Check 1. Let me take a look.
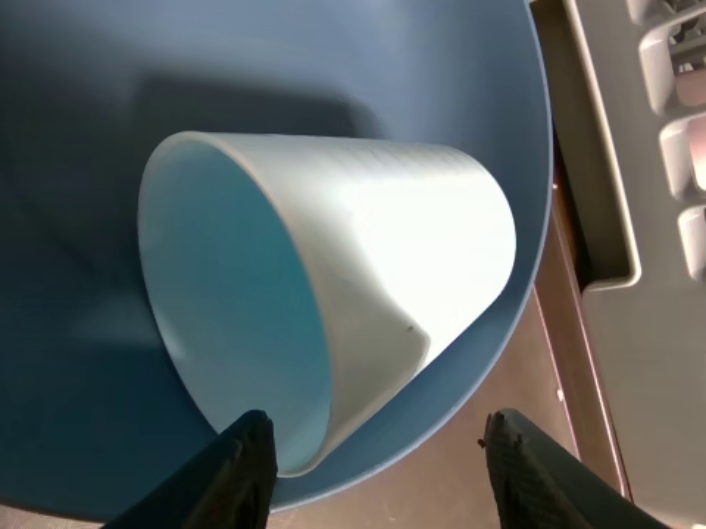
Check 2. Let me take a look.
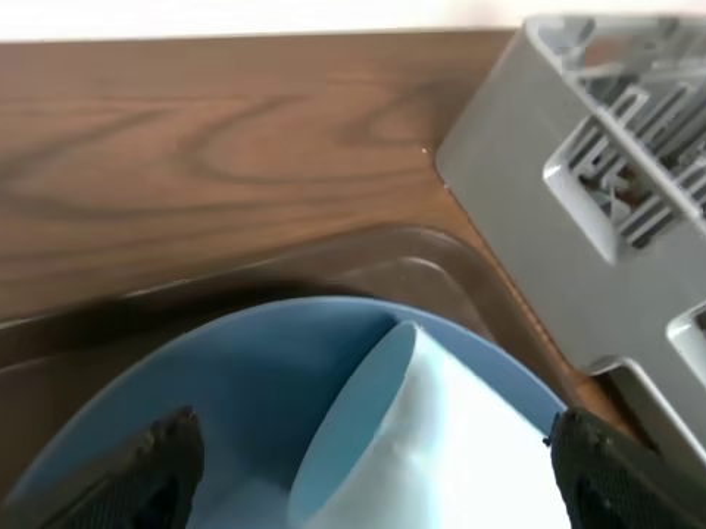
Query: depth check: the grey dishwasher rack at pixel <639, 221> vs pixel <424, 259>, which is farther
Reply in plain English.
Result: Out of the grey dishwasher rack at pixel <639, 221> and pixel <424, 259>, the one further from the camera is pixel <424, 259>.
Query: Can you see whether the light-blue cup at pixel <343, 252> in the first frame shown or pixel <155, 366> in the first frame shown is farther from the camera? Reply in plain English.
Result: Between pixel <155, 366> in the first frame shown and the light-blue cup at pixel <343, 252> in the first frame shown, the one that lies farther from the camera is pixel <155, 366> in the first frame shown.
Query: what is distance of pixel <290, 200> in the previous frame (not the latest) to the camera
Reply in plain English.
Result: The z-distance from the camera to pixel <290, 200> in the previous frame (not the latest) is 3.4 in.
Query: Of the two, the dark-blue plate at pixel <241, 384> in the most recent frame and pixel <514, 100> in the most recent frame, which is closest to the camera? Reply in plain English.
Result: When the dark-blue plate at pixel <241, 384> in the most recent frame and pixel <514, 100> in the most recent frame are compared by distance to the camera, the closer is the dark-blue plate at pixel <241, 384> in the most recent frame.
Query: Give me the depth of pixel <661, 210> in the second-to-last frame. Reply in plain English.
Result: From the look of it, pixel <661, 210> in the second-to-last frame is 8.4 in from the camera.
